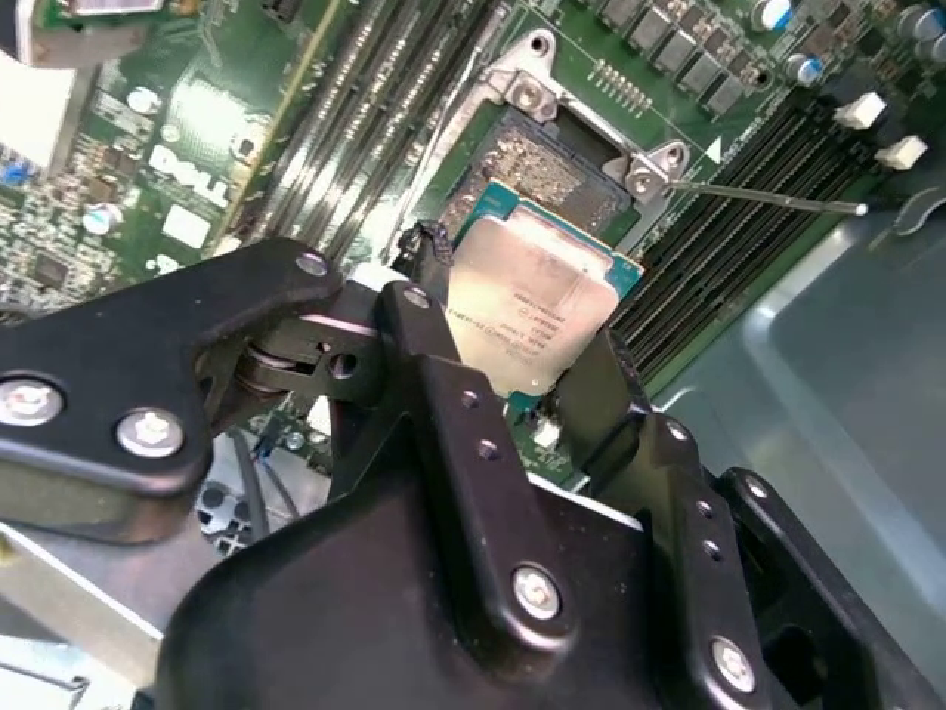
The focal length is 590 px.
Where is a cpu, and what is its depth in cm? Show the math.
Position in the image: (540, 303)
Edge pixels: (452, 255), (588, 341)
Size in the image = sqrt((588 - 452)^2 + (341 - 255)^2) = 161 px
Actual size: about 4.3 cm
Distance = focal length * actual size / size in the image = 590 * 4.3 / 161 = 15.8 cm
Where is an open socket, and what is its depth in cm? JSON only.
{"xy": [540, 156], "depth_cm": 19.0}
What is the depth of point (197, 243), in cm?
20.9
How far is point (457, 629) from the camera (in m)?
0.06
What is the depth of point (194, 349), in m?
0.08
